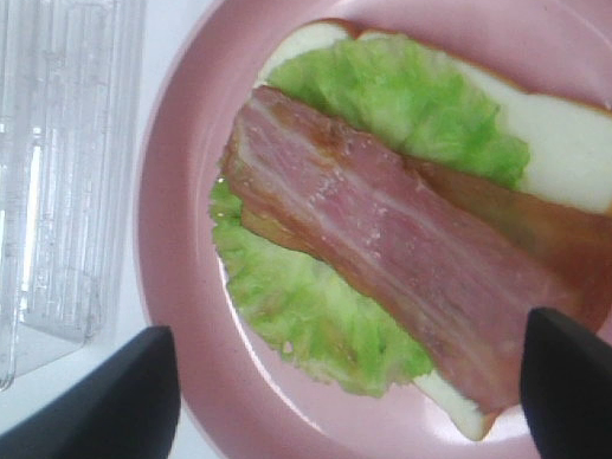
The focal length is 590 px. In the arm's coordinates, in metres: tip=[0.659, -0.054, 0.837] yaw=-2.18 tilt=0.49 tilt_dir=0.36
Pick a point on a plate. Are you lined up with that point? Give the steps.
Plate: at (564, 20)
Where the gripper would land: (423, 288)
Gap right in the image ≈ 0.036 m
Gap up in the image ≈ 0.083 m
Image right, in the arm's axes = (cos(yaw), sin(yaw)) = (cos(-2.18), sin(-2.18)) = (-0.572, -0.820)
Image up, in the arm's axes = (-sin(yaw), cos(yaw)) = (0.820, -0.572)
Move = gap right * image right + gap up * image up = 0.036 * (-0.572, -0.820) + 0.083 * (0.820, -0.572) = (0.047, -0.077) m
New position = tip + move = (0.659, -0.054) + (0.047, -0.077) = (0.706, -0.131) m
Length of the move = sqrt(0.047^2 + (-0.077)^2) = 0.090 m
Lined up (within 0.02 m)? 0.090 >= 0.02, so no
